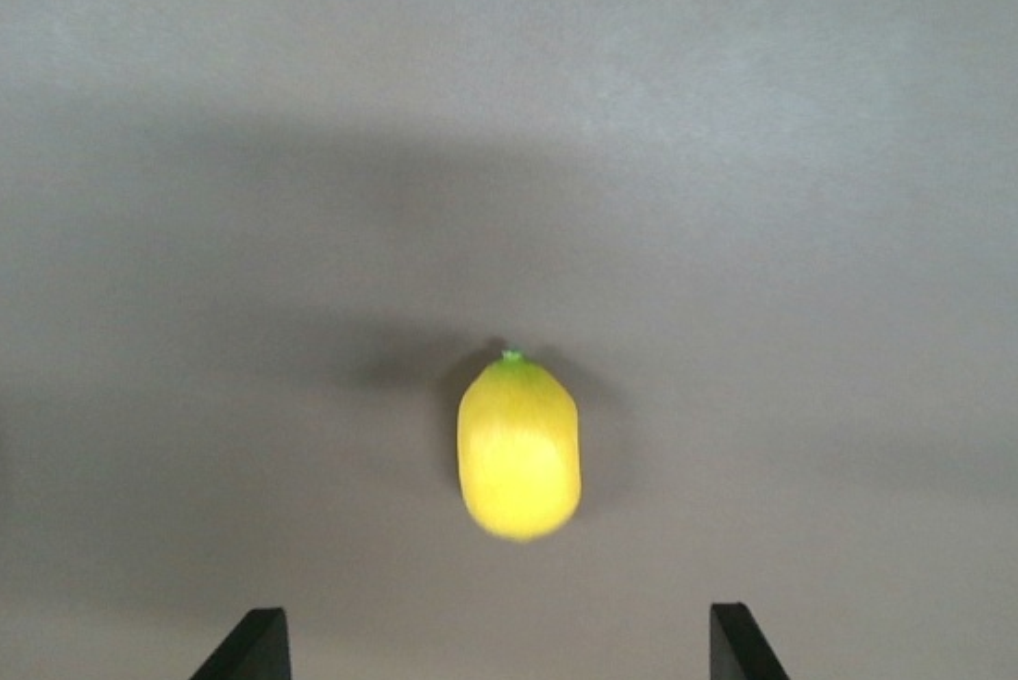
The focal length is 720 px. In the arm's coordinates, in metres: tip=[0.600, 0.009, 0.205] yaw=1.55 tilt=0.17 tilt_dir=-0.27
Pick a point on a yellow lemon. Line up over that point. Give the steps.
Yellow lemon: at (517, 415)
Where the gripper would land: (534, 392)
Offset right in the picture ≈ -0.007 m
Offset up in the picture ≈ -0.007 m
Picture right, in the arm's axes = (cos(yaw), sin(yaw)) = (cos(1.55), sin(1.55)) = (0.021, 1.000)
Picture up, in the arm's axes = (-sin(yaw), cos(yaw)) = (-1.000, 0.021)
Move = offset right × picture right + offset up × picture up = -0.007 × (0.021, 1.000) + (-0.007) × (-1.000, 0.021) = (0.007, -0.007) m
New position = tip + move = (0.600, 0.009) + (0.007, -0.007) = (0.607, 0.002) m
Distance to move = √(0.007² + (-0.007)²) = 0.010 m
Lined up to begin with (within 0.02 m)? 0.010 < 0.02, so yes
